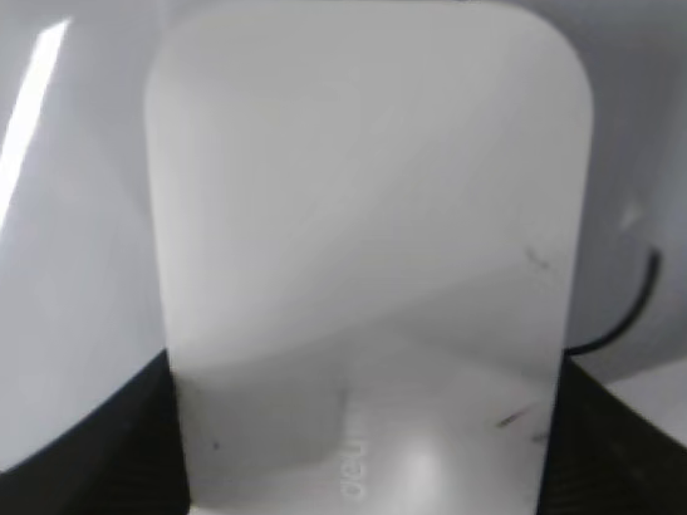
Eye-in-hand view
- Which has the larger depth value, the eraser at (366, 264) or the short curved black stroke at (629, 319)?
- the short curved black stroke
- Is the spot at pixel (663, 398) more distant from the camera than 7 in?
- no
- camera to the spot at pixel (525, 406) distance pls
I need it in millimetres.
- 95 mm
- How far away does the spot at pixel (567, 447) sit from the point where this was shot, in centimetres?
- 9.3 cm
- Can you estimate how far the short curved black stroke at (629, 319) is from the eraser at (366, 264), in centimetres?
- 6.1 cm
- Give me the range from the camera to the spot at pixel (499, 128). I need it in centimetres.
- 8.1 cm
